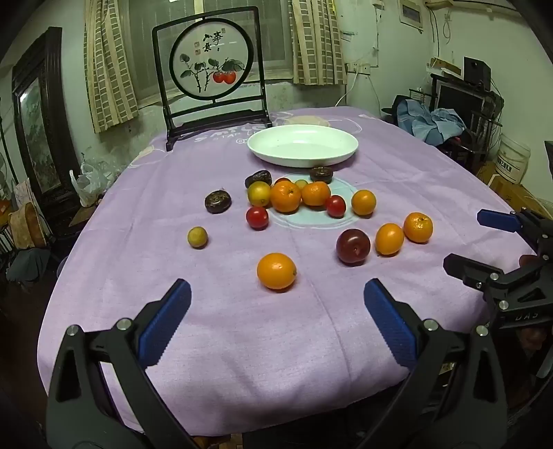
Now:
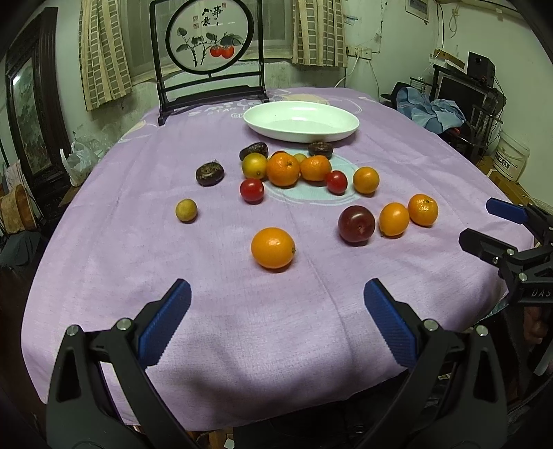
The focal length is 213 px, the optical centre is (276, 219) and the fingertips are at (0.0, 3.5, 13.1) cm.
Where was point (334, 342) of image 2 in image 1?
[330, 352]
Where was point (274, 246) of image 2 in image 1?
[277, 269]
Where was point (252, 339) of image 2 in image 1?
[258, 351]
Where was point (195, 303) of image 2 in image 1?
[207, 321]
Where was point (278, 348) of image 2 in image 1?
[281, 358]
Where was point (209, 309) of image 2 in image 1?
[220, 326]
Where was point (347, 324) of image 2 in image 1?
[342, 337]
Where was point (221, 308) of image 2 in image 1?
[230, 325]
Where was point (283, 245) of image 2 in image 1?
[285, 268]
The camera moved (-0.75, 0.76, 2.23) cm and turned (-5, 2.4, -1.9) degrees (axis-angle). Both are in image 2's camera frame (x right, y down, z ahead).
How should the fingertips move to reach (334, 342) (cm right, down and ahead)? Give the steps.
Match in image 1: (330, 352)
Lens distortion: significant, but it mostly cancels in the depth
With the camera's turn undone = (330, 352) rotated by (5, -2.4, 1.9) degrees = (314, 328)
Disparity in x = 314 - 334 = -20 px
Pixels from centre = 314 - 276 = 38 px
Depth = (focal length × move right - pixels from centre × move ahead) / disparity = (213 × (-0.75) - 38 × 2.23) / (-20) = (-159.75 - 84.74) / (-20) = -244.49 / (-20) = 12.2 cm
Right of the camera ≈ 3.9 cm
Down from the camera ≈ 8.3 cm
Offset = (right, down, depth) - fingertips = (3.9, 8.3, 12.2) - (0.0, 3.5, 13.1) = (3.9, 4.8, -0.9) cm
If I closed now, would that point be between the fingertips? no
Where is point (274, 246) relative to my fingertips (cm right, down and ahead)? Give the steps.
Match in image 1: (277, 269)
Lens distortion: small
With the camera's turn undone = (277, 269) rotated by (5, -2.4, 1.9) degrees = (267, 250)
Disparity in x = 267 - 274 = -7 px, too small to triangulate
Depth ≈ 17.7 cm
Right of the camera = (x - centre x) × depth / focal length = (274 - 276) × 17.7 / 213 = -0.2 cm
Down from the camera = (y - centre y) × depth / focal length = (246 - 219) × 17.7 / 213 = 2.2 cm
Offset = (right, down, depth) - fingertips = (-0.2, 2.2, 17.7) - (0.0, 3.5, 13.1) = (-0.2, -1.3, 4.6) cm
If I closed now, would that point be between the fingertips? no
